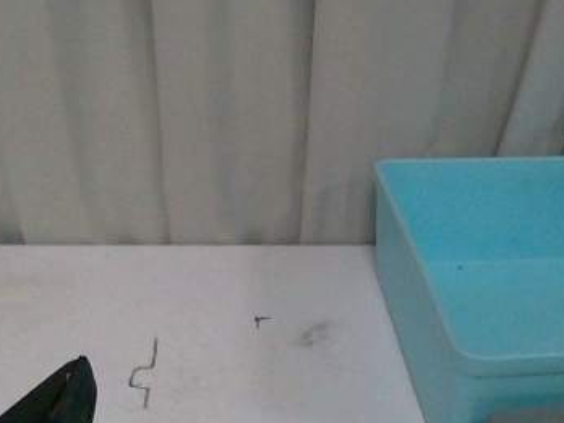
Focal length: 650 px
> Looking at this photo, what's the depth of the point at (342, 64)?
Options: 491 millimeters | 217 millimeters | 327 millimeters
491 millimeters
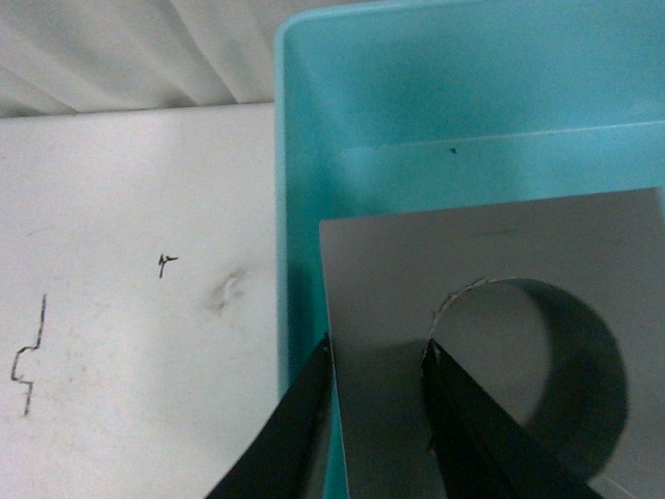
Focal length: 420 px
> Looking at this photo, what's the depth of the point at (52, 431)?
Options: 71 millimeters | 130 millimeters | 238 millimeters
238 millimeters
